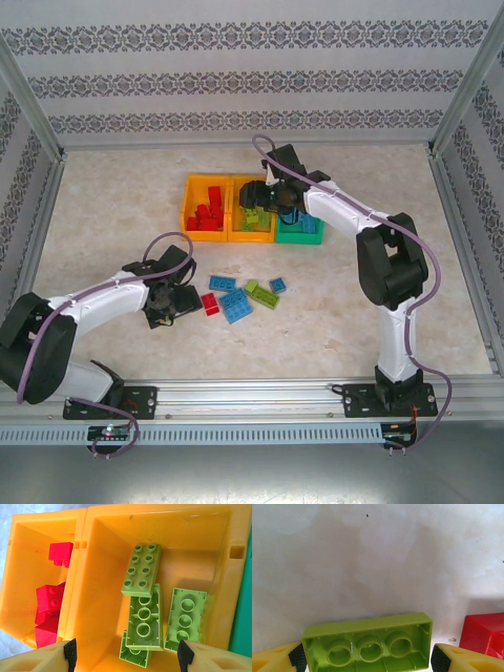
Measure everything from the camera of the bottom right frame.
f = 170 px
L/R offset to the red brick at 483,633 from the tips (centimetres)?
6.3 centimetres to the right, roughly.
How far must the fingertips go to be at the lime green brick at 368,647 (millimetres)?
About 5 millimetres from the lime green brick at 368,647.
